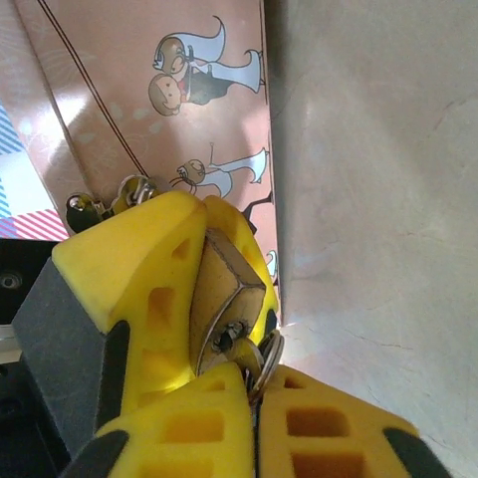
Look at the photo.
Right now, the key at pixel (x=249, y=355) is 1.0 cm from the gripper tips.
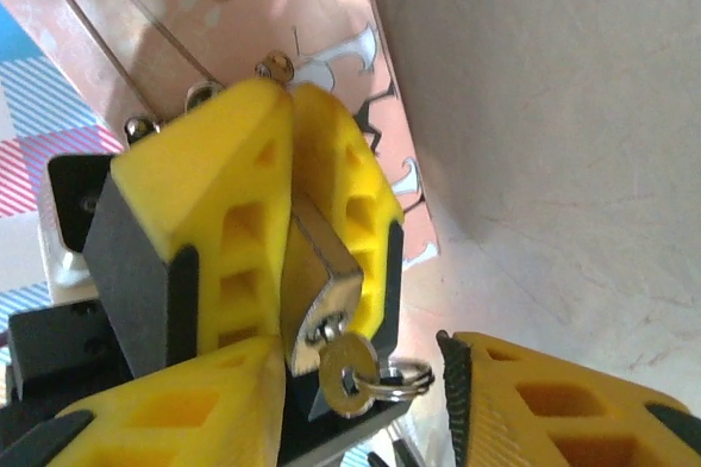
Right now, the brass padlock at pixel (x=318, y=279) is 1.9 cm from the gripper tips.
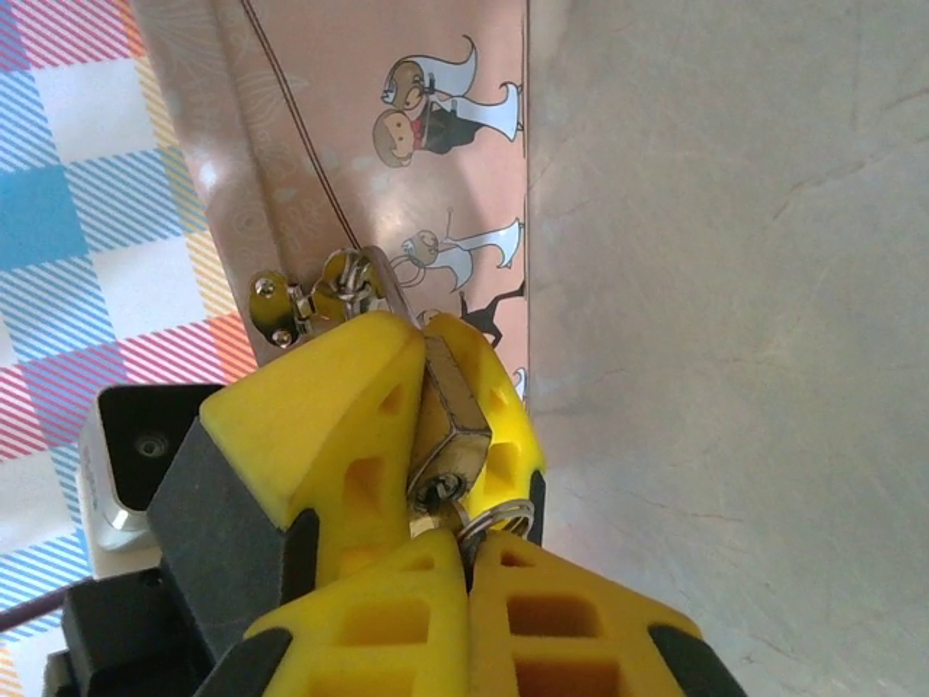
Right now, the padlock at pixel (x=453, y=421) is 2.3 cm from the gripper tips.
